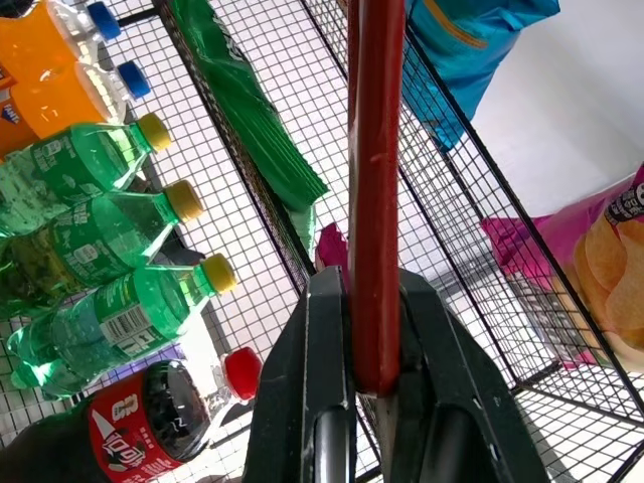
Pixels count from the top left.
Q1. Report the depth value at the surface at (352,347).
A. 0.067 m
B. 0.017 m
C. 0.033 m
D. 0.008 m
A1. A

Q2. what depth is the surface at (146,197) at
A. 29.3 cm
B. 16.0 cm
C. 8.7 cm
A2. A

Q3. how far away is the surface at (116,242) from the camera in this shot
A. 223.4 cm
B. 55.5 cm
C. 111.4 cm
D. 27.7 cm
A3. D

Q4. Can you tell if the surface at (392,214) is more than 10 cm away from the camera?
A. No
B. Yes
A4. A

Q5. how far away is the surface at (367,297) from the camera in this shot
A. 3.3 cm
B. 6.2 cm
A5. B

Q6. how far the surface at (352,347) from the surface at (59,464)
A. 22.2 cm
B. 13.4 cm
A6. A

